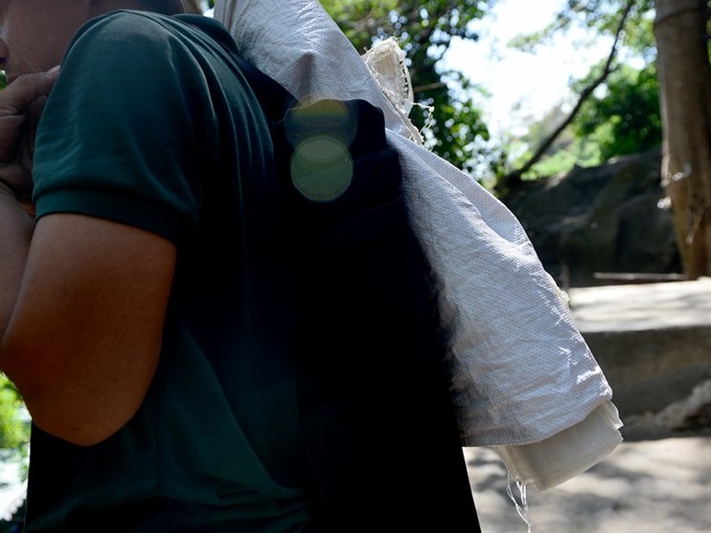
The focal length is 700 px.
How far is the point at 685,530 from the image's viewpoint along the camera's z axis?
8.85 ft

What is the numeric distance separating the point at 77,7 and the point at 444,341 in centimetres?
71

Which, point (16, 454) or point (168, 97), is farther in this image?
point (16, 454)

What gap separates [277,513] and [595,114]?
52.7 ft

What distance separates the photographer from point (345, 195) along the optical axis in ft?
2.75

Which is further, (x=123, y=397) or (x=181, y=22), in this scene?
(x=181, y=22)

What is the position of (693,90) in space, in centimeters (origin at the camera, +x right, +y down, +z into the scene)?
(322, -169, 680)

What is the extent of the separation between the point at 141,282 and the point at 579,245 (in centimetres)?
1114

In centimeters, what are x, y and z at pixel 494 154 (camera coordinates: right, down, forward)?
(212, -171, 1078)

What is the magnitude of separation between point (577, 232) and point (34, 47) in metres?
11.0

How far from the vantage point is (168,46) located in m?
0.74

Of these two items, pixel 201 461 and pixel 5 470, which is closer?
pixel 201 461

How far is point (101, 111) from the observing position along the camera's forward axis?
0.66 meters

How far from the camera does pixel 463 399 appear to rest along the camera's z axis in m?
0.90

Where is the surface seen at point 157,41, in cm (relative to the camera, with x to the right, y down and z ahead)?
(-21, -24, 73)

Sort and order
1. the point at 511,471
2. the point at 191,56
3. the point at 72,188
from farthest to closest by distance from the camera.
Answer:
the point at 511,471 > the point at 191,56 > the point at 72,188

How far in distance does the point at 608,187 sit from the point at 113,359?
11.8 metres

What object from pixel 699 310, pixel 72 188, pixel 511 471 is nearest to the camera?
pixel 72 188

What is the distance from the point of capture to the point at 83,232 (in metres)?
0.64

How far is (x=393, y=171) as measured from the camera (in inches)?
34.0

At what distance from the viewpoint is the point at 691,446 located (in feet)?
11.6

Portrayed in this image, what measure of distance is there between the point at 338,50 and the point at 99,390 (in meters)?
0.56

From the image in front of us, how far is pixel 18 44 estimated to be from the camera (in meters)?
0.97
